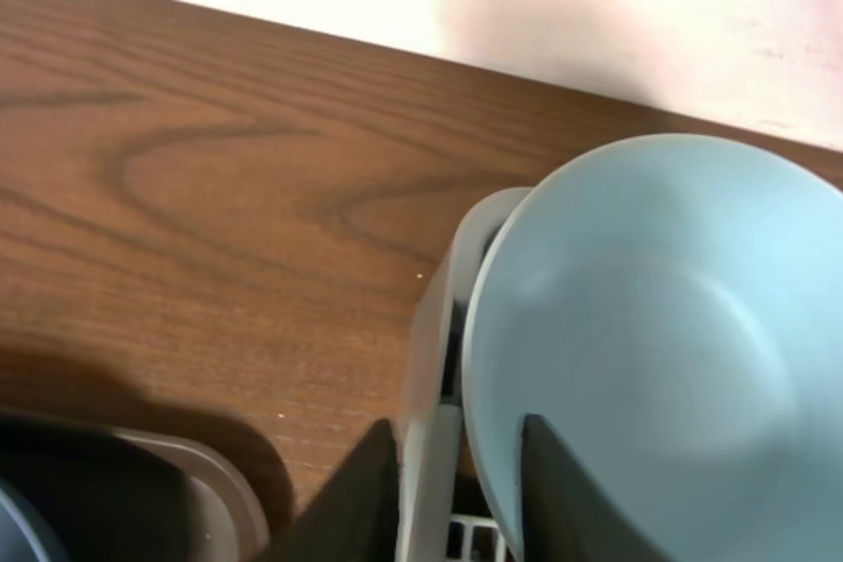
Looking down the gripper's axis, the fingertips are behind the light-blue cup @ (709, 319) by 4.8 cm.
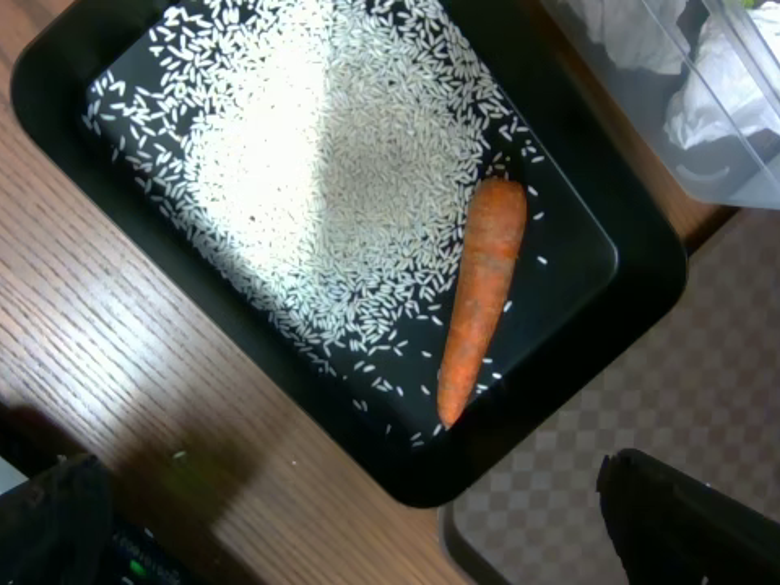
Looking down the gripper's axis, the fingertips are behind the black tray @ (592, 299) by 19.0 cm.
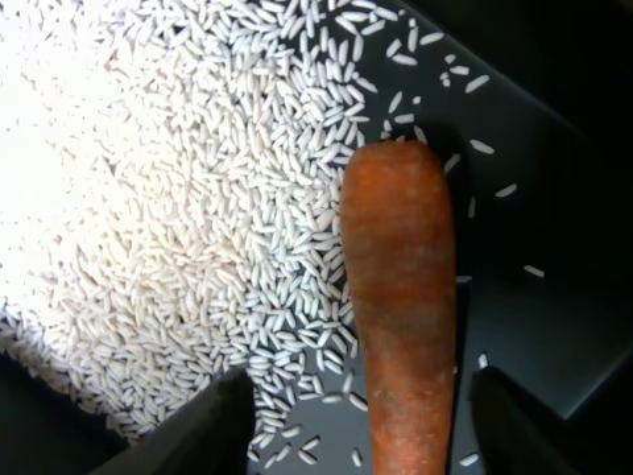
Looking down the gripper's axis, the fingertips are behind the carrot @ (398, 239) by 1.5 cm.
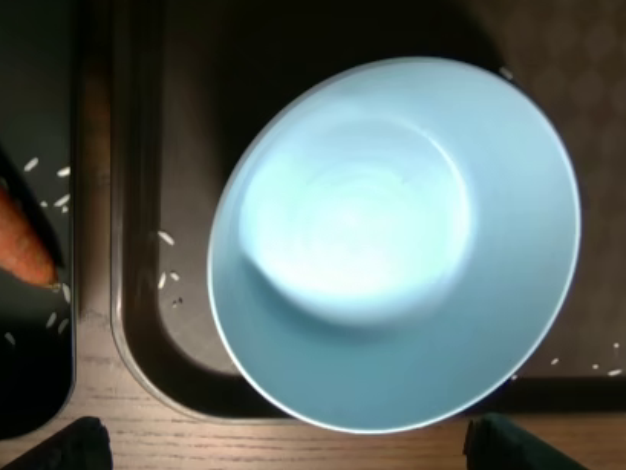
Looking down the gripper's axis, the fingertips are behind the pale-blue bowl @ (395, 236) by 11.2 cm.
